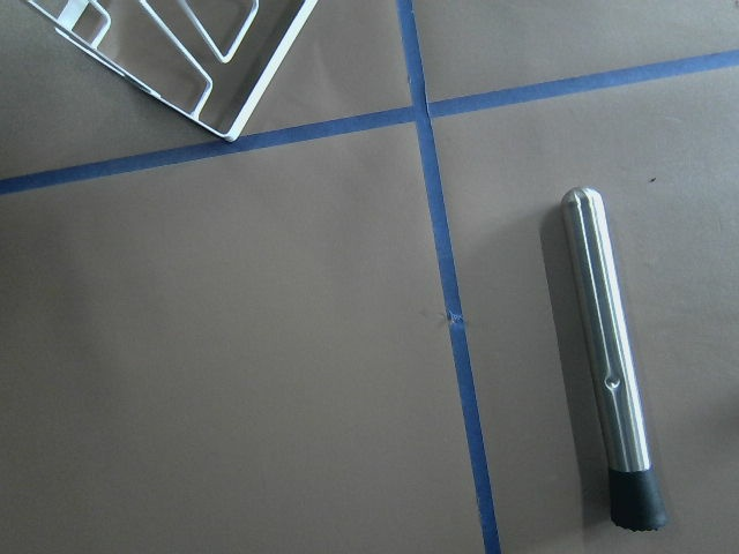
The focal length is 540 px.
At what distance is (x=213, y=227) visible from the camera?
346mm

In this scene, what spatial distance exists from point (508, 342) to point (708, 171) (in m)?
0.16

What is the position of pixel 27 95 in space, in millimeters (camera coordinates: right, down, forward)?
(-223, -120, 348)

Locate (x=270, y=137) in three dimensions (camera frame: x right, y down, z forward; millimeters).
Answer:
(-64, -91, 344)

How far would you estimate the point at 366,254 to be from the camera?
34.3 cm

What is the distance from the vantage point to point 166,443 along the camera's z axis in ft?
1.14

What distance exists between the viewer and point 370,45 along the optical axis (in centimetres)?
34.1

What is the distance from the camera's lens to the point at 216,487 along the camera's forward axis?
0.35 meters

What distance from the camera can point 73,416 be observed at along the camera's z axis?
350mm

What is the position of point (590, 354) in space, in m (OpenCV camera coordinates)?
(0.135, 0.046, 0.329)

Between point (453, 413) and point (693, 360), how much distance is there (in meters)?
0.15

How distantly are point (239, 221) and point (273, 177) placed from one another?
35mm

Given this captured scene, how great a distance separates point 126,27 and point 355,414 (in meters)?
0.29

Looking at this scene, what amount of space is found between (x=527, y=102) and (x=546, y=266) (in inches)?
4.10

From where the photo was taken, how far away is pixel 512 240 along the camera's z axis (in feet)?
1.12

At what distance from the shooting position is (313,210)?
0.34 meters

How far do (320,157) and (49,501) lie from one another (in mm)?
287

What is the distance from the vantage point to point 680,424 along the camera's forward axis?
0.34 metres
